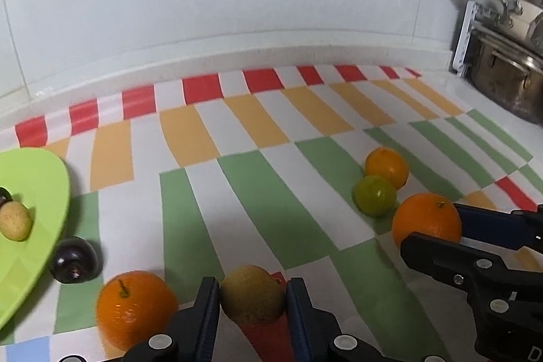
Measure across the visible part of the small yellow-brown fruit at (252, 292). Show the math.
Real size ≈ 2.4 cm
Edge pixels: (252, 265), (252, 325)
Size in the image = 325 - 265 = 60 px
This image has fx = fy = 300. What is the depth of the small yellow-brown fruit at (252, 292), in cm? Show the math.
Depth = focal length * real size / size in the image = 300 * 2.4 / 60 = 12.0 cm
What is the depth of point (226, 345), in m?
0.137
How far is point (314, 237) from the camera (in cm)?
18.4
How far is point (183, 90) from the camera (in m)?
0.317
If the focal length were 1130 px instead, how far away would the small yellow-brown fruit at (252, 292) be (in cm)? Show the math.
Depth = focal length * real size / size in the image = 1130 * 2.4 / 60 = 45.2 cm
